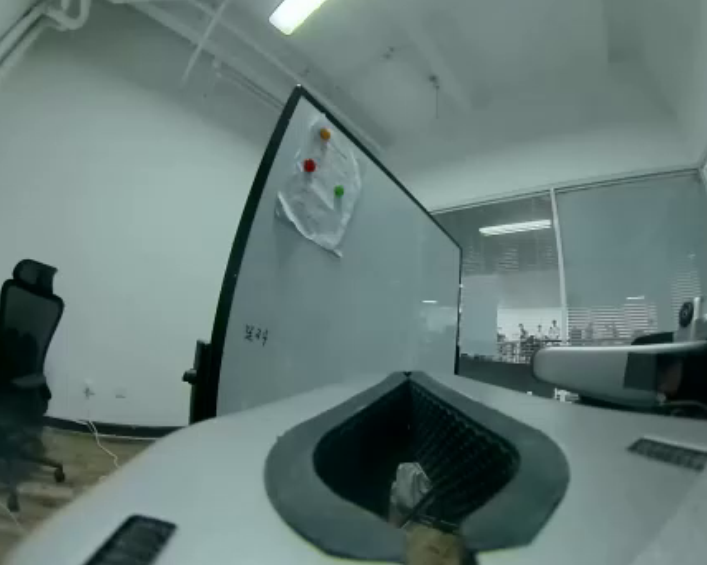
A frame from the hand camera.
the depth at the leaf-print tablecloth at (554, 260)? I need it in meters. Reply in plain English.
This image doesn't seem to have a leaf-print tablecloth in it.
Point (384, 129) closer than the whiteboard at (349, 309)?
No
